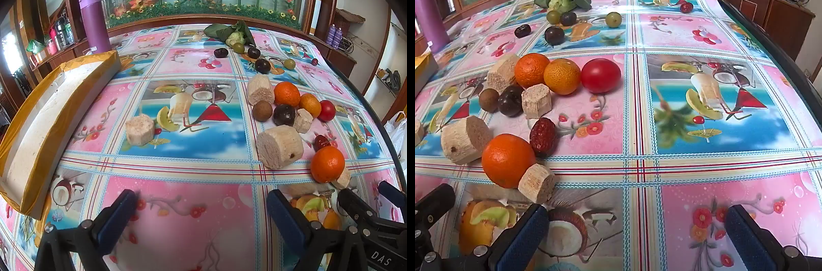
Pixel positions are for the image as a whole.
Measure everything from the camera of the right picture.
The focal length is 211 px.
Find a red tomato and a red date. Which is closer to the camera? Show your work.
Red tomato: at (600, 75), depth ~ 15.7 cm
Red date: at (543, 136), depth ~ 12.8 cm
Compare the depths: 12.8 < 15.7
Closer: red date
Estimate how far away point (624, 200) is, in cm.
11.8
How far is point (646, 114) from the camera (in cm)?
15.9
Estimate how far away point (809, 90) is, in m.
0.180
